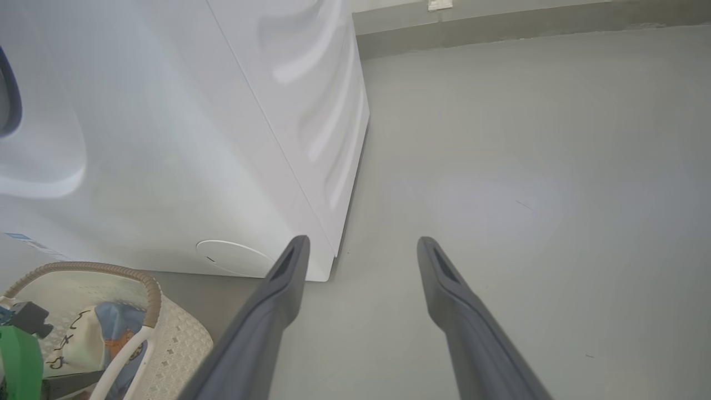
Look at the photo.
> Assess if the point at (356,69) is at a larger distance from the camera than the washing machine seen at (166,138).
Yes.
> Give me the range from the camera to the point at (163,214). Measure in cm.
29.3 centimetres.
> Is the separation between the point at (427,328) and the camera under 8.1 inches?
No.
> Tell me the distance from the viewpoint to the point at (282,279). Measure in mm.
82 millimetres.
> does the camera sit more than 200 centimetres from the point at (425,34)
No.
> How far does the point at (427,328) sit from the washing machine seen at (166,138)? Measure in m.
0.329 metres.
